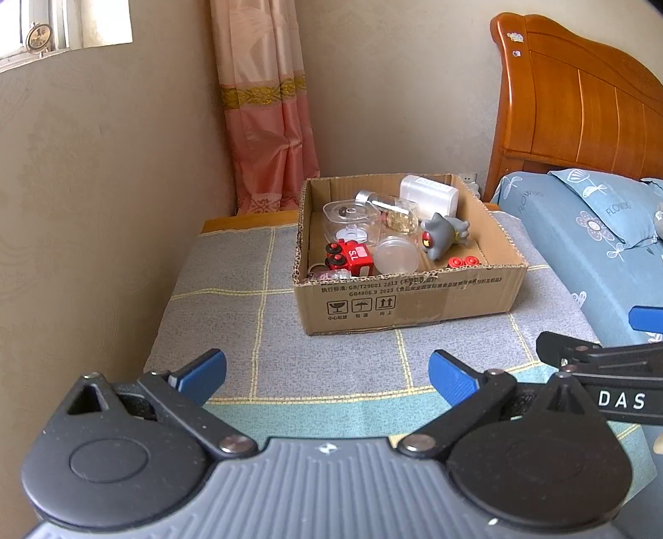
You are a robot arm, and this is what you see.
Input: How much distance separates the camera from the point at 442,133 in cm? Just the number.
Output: 106.4
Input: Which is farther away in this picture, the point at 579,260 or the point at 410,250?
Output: point at 579,260
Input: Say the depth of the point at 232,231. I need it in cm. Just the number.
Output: 49.3
